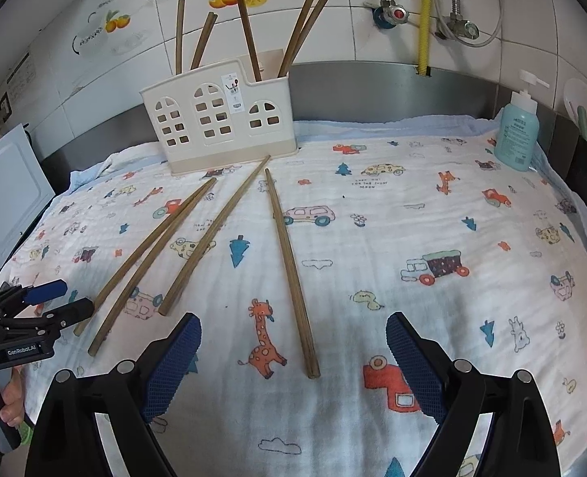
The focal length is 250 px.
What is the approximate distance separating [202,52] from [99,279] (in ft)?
1.023

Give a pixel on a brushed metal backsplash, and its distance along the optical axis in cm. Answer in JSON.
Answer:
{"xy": [374, 88], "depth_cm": 35.8}

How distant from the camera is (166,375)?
0.070 metres

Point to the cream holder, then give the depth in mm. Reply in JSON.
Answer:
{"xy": [214, 121], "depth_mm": 280}

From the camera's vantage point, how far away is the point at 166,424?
0.340 feet

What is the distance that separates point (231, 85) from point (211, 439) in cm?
32.7

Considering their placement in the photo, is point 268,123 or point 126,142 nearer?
point 268,123

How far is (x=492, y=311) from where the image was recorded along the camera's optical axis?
0.127 metres

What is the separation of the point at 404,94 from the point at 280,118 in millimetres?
247

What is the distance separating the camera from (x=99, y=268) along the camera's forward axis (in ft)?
0.699

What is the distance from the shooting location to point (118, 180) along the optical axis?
378 millimetres

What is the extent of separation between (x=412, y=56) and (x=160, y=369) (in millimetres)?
521

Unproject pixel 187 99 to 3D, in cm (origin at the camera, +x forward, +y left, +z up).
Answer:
(25.5, 12.9, 17.2)

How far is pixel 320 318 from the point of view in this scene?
15.1 centimetres

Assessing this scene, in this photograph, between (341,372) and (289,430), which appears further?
(341,372)

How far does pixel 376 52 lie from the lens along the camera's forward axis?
329 millimetres

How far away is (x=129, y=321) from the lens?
0.161m

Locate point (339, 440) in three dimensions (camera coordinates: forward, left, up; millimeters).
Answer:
(94, -23, -101)

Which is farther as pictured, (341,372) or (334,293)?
(334,293)
